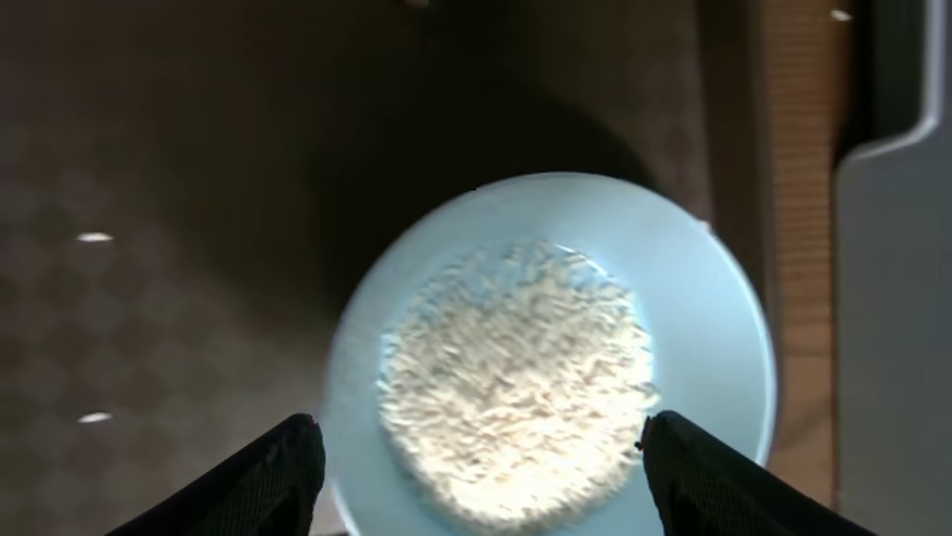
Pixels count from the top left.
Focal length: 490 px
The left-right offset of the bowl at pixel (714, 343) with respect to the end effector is 0.070 m right.
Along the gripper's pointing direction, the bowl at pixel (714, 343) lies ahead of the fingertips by 0.047 m.
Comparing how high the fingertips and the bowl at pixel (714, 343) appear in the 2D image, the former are lower.
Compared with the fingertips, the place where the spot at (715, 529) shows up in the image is lower.
